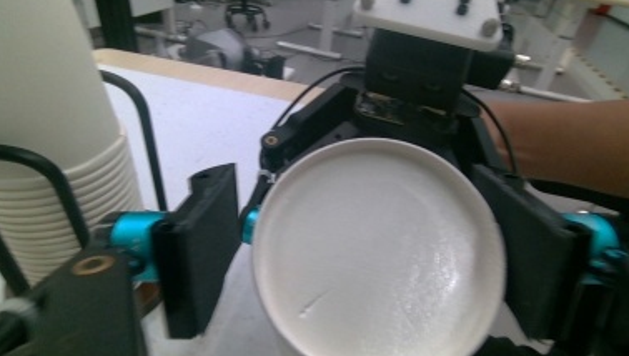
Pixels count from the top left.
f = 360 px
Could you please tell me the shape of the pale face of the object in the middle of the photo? It is round, like a circle.
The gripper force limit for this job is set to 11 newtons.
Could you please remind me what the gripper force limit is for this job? The gripper force limit is 11 newtons.
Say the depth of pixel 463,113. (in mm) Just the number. 172
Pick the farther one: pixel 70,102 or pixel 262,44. pixel 262,44
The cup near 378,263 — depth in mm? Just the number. 85
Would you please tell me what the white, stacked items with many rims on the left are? A stack of cups.
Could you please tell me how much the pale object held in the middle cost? Sorry, the photo can't show that.
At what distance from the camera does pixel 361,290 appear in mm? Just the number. 83
